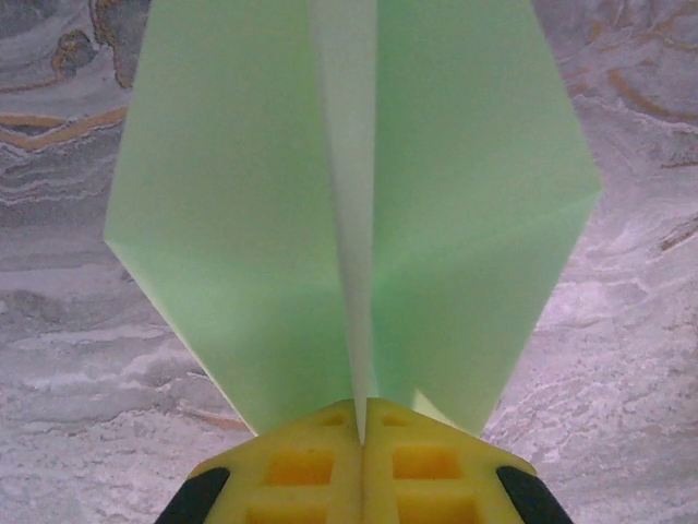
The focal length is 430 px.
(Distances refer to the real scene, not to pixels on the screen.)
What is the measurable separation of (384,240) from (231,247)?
0.031 meters

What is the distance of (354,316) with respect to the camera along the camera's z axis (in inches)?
3.55

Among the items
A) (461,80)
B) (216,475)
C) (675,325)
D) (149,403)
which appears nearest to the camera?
(216,475)

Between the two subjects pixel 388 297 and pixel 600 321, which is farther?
pixel 600 321

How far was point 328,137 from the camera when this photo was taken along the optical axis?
84 mm

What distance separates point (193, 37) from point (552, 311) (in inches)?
4.28

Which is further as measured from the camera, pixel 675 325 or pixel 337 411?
pixel 675 325

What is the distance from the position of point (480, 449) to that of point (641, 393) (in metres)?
0.092

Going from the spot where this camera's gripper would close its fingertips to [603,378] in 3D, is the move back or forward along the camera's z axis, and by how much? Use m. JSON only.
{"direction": "forward", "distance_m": 0.032}

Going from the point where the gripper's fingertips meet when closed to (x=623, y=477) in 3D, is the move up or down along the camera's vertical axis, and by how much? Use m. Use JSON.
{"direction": "down", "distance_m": 0.033}

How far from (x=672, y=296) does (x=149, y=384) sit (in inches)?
5.72

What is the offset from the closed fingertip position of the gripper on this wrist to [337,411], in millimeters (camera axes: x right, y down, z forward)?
(-5, -6, -10)

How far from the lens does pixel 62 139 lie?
0.089 metres

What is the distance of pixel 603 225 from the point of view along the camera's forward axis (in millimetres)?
115

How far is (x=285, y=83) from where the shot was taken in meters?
0.081

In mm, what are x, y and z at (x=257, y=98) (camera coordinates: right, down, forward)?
(-18, -31, 82)

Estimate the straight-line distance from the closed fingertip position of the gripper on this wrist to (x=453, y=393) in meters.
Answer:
0.023

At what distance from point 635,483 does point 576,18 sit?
0.139 meters

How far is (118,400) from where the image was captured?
0.338ft

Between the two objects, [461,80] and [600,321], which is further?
[600,321]

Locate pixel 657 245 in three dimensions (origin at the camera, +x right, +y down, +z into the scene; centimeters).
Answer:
(8.5, -0.5, 11.9)

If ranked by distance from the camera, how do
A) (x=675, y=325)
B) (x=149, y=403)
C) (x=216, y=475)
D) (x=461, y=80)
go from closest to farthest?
(x=216, y=475), (x=461, y=80), (x=149, y=403), (x=675, y=325)

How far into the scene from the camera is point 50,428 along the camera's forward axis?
10.2 cm

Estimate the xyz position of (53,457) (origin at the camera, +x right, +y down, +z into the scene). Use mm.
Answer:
(-73, 48, 103)

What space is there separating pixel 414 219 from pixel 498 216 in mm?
17

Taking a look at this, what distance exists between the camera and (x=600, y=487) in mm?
134

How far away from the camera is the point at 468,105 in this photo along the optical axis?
0.084m
